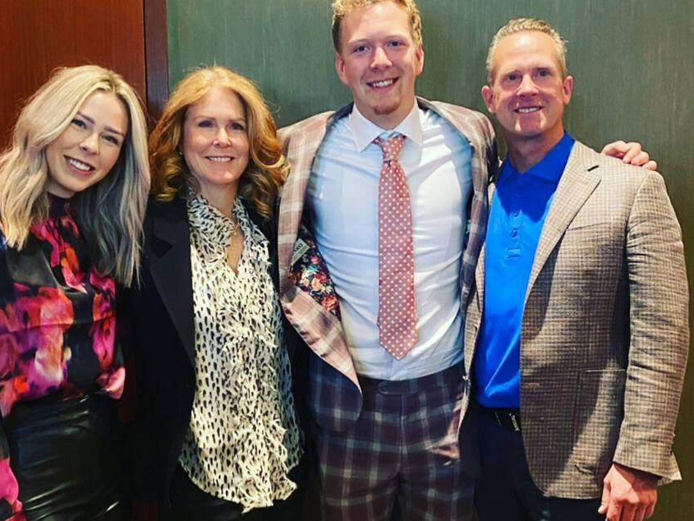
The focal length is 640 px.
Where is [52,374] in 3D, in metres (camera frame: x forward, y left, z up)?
(1.48, 0.69, -0.27)

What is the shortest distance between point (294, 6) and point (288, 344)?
120cm

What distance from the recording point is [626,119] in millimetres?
2198

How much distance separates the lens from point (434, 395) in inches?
72.3

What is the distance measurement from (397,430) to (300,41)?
4.45ft

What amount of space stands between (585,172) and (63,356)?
1346mm

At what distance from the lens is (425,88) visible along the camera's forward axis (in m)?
2.25

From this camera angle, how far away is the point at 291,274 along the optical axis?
72.6 inches

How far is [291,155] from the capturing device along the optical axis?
1.98 meters

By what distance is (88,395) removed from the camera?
1578 millimetres

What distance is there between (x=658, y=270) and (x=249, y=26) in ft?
5.08

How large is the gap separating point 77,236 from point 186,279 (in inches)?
11.7

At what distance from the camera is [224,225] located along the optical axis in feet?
5.90

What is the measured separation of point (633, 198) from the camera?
151cm

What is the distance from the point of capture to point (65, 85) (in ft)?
5.18

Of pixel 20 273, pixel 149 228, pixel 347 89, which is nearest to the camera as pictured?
pixel 20 273

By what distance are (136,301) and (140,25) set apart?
1.00 m

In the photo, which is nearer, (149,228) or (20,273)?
(20,273)

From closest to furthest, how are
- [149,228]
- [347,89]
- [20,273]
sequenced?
1. [20,273]
2. [149,228]
3. [347,89]

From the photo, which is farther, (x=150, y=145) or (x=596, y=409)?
(x=150, y=145)

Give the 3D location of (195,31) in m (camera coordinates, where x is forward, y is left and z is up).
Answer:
(2.24, 0.53, 0.80)

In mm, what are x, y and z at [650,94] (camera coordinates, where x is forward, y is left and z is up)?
(2179, -1018, 555)
